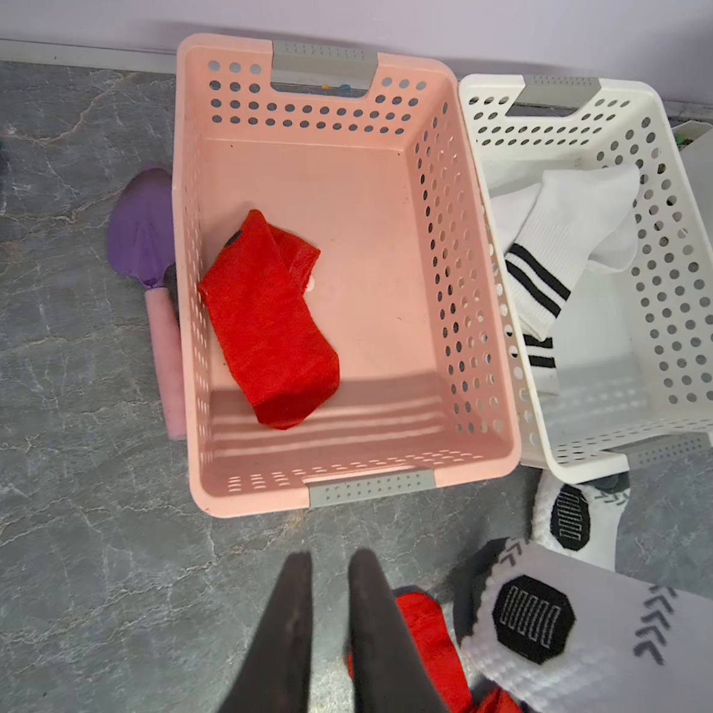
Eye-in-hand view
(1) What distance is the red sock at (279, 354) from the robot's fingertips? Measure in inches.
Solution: 8.5 in.
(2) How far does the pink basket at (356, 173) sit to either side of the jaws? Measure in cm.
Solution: Right 3.1 cm.
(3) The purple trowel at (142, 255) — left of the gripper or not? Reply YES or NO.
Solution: YES.
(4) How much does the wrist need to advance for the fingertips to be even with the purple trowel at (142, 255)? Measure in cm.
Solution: 23.5 cm.
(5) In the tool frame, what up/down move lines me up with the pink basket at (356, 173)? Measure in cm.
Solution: Up 5.1 cm.
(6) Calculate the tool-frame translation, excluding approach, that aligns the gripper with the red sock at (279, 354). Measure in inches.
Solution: Left 1.3 in, down 2.2 in.
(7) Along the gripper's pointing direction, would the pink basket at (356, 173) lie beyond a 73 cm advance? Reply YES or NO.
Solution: NO.
